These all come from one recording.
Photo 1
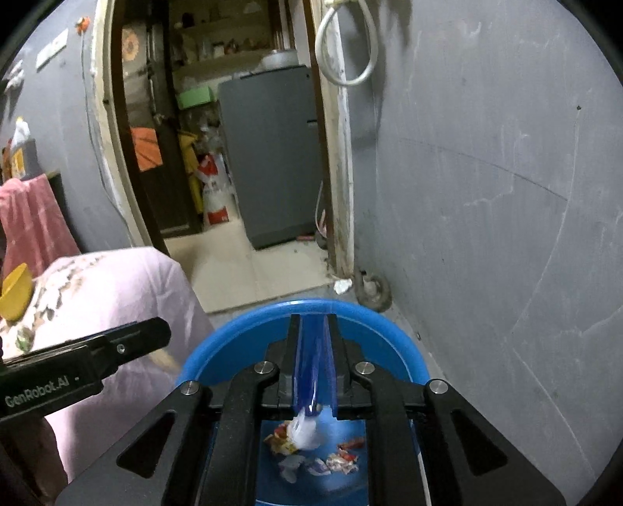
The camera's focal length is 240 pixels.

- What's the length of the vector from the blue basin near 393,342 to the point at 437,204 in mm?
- Roughly 399mm
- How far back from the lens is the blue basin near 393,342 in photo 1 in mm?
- Roughly 243mm
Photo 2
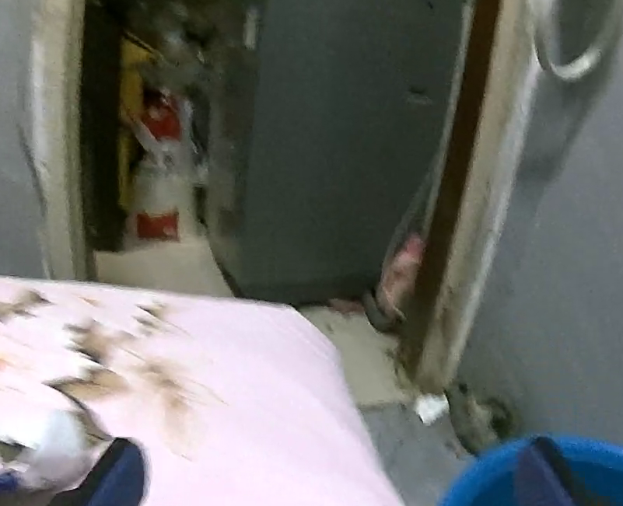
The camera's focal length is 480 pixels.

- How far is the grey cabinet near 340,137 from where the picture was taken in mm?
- Roughly 1084mm
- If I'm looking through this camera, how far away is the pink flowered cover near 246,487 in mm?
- Roughly 181mm
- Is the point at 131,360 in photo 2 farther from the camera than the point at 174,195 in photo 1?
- No
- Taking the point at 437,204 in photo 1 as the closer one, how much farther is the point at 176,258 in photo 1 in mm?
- Roughly 795mm
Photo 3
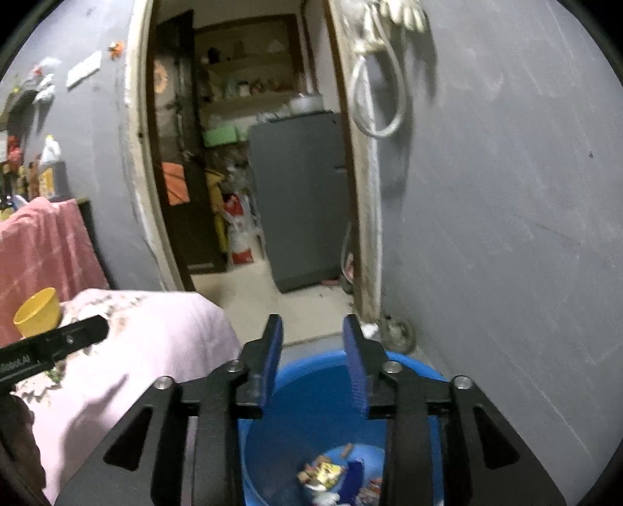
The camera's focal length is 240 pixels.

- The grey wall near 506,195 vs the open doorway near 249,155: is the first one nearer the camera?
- Yes
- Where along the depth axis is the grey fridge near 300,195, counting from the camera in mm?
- Roughly 1064mm
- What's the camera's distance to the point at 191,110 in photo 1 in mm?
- Roughly 1342mm
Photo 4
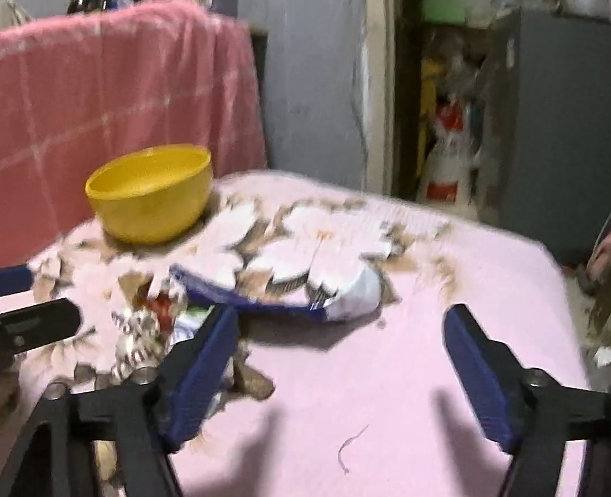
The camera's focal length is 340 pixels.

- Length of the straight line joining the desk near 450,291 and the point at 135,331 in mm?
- Roughly 194mm
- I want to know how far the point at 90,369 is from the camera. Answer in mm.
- Roughly 172mm
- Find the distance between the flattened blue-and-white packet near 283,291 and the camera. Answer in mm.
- Roughly 237mm
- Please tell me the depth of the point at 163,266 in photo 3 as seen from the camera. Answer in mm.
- Roughly 700mm
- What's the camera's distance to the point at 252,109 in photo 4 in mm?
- Roughly 594mm
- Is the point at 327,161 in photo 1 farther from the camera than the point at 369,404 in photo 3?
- Yes
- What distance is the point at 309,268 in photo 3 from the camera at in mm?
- Roughly 1228mm
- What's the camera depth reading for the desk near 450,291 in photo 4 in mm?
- Roughly 201mm
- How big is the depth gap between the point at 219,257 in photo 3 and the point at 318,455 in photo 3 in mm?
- Roughly 1194mm
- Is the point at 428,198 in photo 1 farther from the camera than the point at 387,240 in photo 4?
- Yes
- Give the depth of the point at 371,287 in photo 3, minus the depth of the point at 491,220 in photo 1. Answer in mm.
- 548mm
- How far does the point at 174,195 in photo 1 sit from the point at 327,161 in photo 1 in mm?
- Roughly 1108mm
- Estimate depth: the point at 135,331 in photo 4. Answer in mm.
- Roughly 179mm
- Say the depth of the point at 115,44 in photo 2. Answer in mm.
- Roughly 1233mm
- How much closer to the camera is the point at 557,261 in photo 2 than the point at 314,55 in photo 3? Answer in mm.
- 473mm
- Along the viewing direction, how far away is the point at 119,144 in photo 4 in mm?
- Roughly 367mm
